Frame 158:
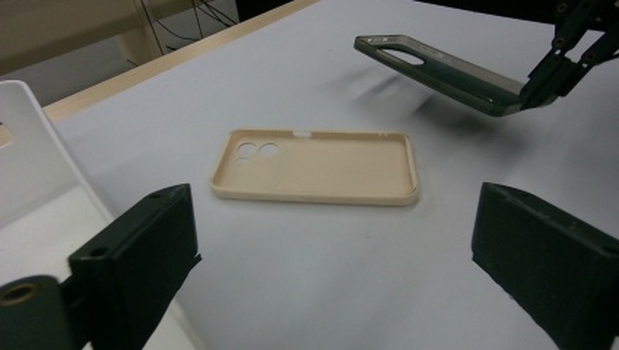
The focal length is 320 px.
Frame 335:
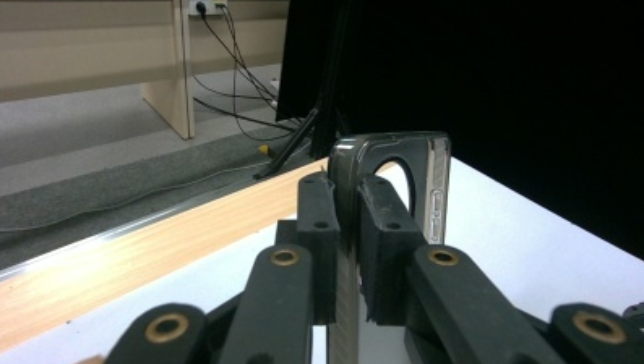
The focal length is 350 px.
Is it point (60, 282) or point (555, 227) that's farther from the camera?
point (555, 227)
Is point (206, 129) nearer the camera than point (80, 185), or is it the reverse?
point (80, 185)
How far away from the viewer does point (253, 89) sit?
89.4 in
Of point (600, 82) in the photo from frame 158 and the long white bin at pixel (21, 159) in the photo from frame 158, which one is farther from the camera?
point (600, 82) in the photo from frame 158
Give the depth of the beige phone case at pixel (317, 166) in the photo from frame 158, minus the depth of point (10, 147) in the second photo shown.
-48.3 in
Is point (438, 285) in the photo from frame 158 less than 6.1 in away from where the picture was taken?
nope
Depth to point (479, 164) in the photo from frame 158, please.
10.7 in
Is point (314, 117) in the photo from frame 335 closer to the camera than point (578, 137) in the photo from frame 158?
nope
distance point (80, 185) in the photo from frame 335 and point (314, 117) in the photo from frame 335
39.7 in
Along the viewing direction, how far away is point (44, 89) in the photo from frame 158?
71.7 in
